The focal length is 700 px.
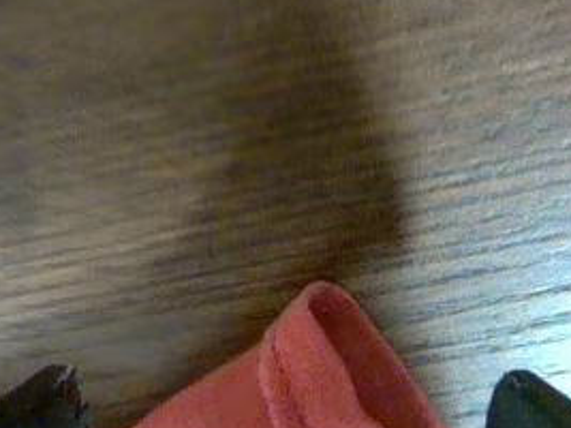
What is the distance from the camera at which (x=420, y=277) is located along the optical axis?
0.118 metres

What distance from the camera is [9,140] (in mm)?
114

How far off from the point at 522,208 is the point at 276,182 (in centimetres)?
4.0

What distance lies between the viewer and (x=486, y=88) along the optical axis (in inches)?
4.20

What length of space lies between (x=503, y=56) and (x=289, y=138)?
0.036m

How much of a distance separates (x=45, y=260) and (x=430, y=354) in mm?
69

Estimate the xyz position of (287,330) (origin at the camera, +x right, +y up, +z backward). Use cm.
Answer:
(0.0, -1.8, -11.0)

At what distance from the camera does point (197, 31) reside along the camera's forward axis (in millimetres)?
106

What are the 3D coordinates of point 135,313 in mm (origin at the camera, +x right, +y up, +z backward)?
(-26, -17, -124)

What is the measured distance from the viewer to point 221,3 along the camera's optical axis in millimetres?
105

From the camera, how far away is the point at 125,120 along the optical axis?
0.112 m

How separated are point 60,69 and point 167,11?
20 millimetres

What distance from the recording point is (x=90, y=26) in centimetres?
10.7

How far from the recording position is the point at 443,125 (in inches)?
4.29

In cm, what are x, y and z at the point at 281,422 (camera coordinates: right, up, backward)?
(-0.1, -3.1, -10.7)

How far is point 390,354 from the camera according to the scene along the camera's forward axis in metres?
0.115
